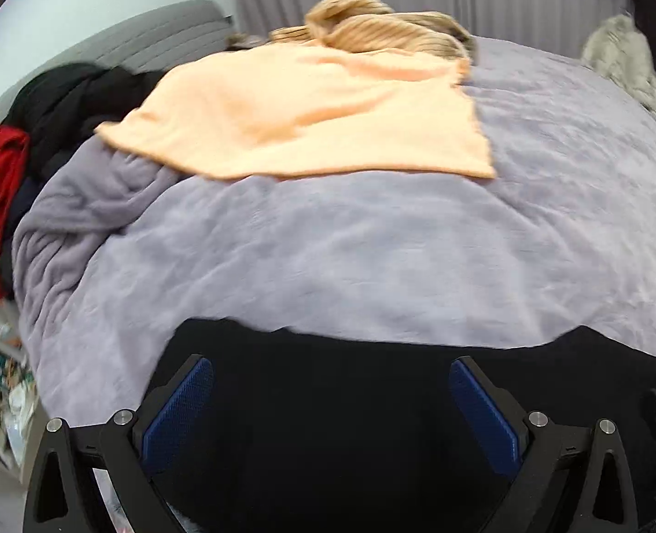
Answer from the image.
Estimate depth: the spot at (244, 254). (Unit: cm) ~26.7 centimeters
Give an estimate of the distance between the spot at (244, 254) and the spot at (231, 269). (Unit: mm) ~19 millimeters
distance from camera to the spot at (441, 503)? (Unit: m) ~0.102 meters
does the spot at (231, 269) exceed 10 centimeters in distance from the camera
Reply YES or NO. YES
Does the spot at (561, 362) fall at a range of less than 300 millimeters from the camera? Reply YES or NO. YES
